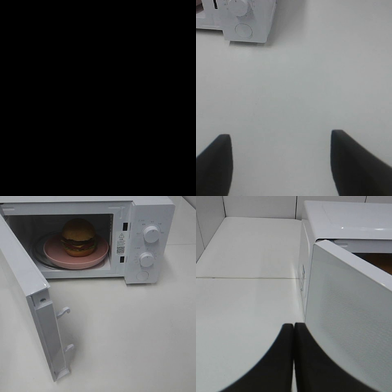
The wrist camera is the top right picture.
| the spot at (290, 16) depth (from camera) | 62.1 centimeters. |
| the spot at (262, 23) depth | 48.4 centimeters. |
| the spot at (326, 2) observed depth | 66.9 centimeters. |
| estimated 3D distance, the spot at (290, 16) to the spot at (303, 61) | 17.1 centimeters. |
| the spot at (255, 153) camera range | 37.8 centimeters. |
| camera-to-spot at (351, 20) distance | 61.8 centimeters. |
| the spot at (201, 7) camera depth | 53.5 centimeters. |
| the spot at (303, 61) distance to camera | 51.6 centimeters. |
